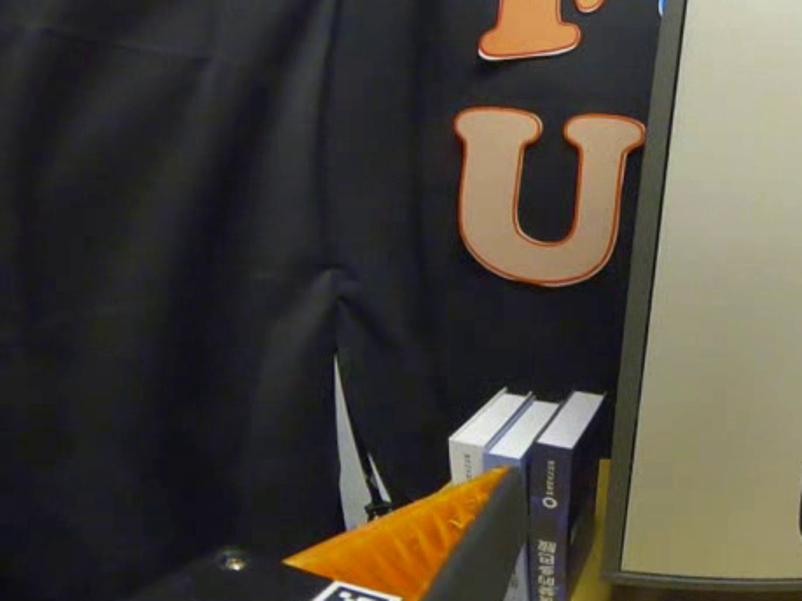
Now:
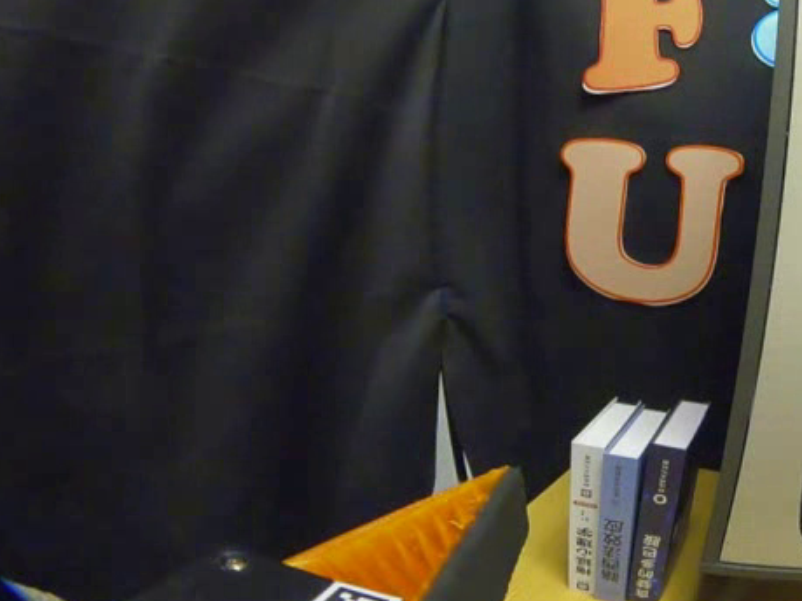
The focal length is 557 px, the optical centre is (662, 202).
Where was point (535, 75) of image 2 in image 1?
[433, 44]
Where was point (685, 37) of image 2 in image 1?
[589, 1]
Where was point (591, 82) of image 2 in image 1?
[488, 48]
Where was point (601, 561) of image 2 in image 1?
hidden
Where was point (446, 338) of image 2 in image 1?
[339, 323]
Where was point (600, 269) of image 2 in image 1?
[495, 248]
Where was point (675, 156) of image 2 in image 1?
[573, 126]
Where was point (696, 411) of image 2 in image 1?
[589, 404]
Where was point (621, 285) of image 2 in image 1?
[516, 265]
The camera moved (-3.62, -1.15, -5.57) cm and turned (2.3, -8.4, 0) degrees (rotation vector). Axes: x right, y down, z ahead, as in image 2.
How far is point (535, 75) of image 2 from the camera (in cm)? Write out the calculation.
Same point in image 1: (433, 44)
Lens distortion: too large to triangulate
Depth ≈ 107.3 cm
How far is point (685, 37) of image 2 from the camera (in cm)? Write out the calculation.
Same point in image 1: (589, 1)
Lens distortion: too large to triangulate
Depth ≈ 100.6 cm
